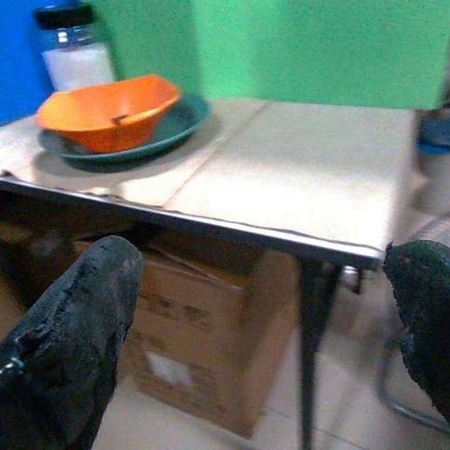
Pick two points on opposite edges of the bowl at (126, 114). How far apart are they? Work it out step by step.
Real span ≈ 15.1 cm
Opposite edges: (47, 129), (171, 106)
Apparent span = √((171 − 47)² + (129 − 106)²) = 126 px
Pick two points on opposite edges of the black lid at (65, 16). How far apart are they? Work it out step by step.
Real span ≈ 9.0 cm
Opposite edges: (35, 19), (93, 14)
Apparent span = √((93 − 35)² + (19 − 14)²) = 58 px
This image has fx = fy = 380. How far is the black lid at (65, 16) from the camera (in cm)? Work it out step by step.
Distance from the camera = focal length × real span / apparent span = 380 × 9.0 / 58 = 59.0 cm
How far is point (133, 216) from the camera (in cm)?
41.2
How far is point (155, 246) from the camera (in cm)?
60.9
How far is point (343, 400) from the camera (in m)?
0.875
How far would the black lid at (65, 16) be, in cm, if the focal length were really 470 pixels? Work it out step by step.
Distance from the camera = focal length × real span / apparent span = 470 × 9.0 / 58 = 72.9 cm
